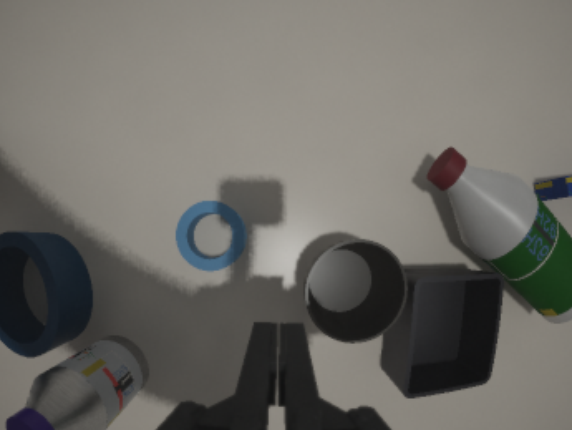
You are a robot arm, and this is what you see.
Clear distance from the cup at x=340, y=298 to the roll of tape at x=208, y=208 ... 1.8 in
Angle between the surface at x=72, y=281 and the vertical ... 0°
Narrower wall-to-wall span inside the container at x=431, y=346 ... 2.7 in
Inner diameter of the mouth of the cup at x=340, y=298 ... 2.3 in
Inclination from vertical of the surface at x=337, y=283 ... 90°
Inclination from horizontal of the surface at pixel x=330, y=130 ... 0°
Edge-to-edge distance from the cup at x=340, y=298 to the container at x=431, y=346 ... 0.3 in
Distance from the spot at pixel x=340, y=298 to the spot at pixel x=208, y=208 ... 4.5 in
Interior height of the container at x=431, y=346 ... 1.8 in
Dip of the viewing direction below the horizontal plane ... 86°
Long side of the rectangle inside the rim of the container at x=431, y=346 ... 3.1 in
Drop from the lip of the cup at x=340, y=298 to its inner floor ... 1.9 in
